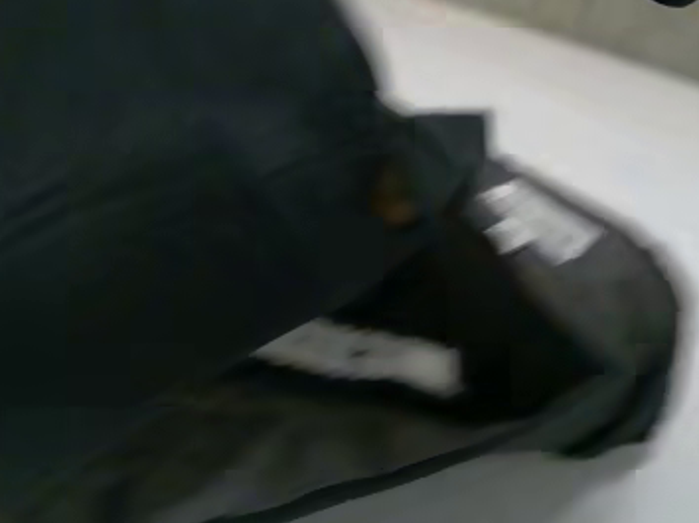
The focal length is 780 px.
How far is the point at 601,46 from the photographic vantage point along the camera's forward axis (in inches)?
27.09

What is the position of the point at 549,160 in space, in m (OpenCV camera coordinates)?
(0.113, -0.057, 0.445)

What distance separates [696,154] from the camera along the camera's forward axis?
1.655 feet

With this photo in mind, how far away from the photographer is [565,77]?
60.3 centimetres

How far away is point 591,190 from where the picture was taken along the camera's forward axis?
1.374ft

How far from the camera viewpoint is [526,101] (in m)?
0.53

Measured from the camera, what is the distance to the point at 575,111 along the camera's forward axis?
0.54 metres

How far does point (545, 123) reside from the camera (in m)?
0.50

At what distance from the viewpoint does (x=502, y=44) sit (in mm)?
663

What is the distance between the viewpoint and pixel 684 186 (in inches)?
17.77
